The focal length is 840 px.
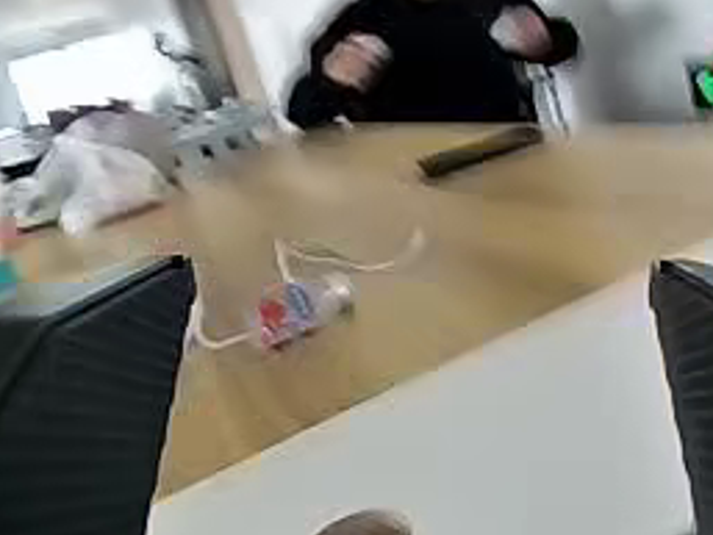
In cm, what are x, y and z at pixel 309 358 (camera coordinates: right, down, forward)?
(-3.1, 6.3, 58.4)

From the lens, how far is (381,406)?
463 millimetres

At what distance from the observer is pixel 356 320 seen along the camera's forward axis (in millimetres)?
632

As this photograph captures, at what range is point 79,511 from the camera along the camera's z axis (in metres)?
0.075

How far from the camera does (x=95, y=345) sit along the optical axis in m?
0.079

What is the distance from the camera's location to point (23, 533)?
0.069 metres

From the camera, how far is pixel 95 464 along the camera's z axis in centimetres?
7.8

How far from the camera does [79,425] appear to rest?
0.076 m

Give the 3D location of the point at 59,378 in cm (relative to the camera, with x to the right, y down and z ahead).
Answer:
(-2.4, 0.9, 7.3)

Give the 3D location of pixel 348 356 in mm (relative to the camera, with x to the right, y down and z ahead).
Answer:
(-5, 59, 568)

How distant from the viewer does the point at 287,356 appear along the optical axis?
0.604 m

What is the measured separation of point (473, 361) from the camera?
479 millimetres
